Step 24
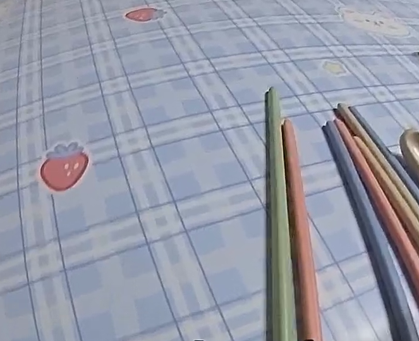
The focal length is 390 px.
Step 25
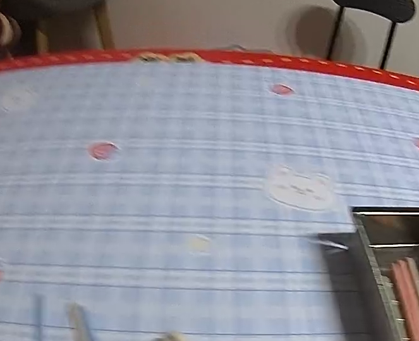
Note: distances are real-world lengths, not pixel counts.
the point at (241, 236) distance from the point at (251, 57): 314 millimeters
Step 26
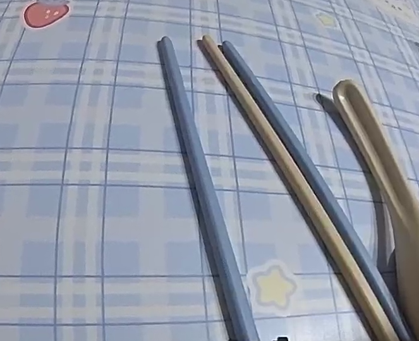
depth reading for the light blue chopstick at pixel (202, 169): 151 millimeters
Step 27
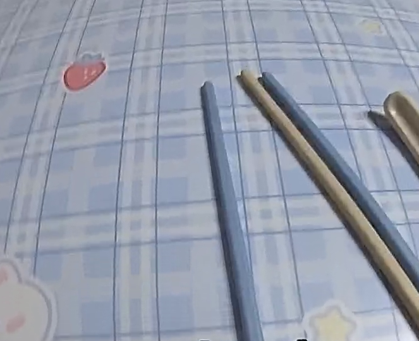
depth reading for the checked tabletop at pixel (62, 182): 164 millimeters
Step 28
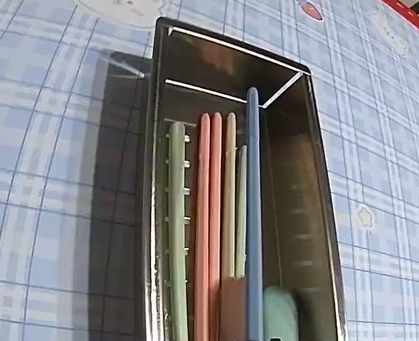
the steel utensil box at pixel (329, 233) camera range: 180 millimeters
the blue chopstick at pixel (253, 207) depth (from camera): 149 millimeters
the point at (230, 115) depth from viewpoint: 231 millimeters
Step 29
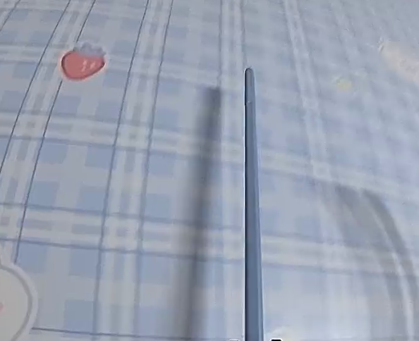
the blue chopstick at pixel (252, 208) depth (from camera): 152 millimeters
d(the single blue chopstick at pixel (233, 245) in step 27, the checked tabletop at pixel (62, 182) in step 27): 80 millimeters
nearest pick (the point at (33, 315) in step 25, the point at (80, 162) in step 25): the point at (33, 315) in step 25
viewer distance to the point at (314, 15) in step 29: 304 millimeters
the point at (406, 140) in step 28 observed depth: 328 millimeters
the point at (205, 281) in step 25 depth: 268 millimeters
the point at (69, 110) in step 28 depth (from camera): 192 millimeters
